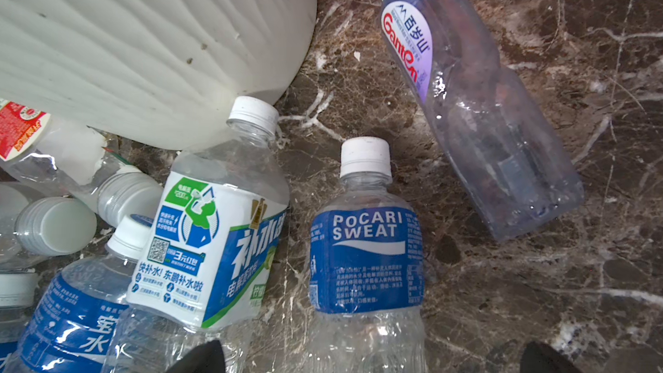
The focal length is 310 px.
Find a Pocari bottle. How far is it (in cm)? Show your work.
Position in the image: (366, 348)
Endpoints: (309, 293), (423, 293)
Size in pixels = 423 − 309 = 114 px
Physical size ≈ 5.8 cm
Distance = focal length × physical size / size in pixels = 310 × 5.8 / 114 = 15.8 cm
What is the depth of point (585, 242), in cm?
18.5
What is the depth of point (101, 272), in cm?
19.4
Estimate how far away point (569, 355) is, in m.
0.18
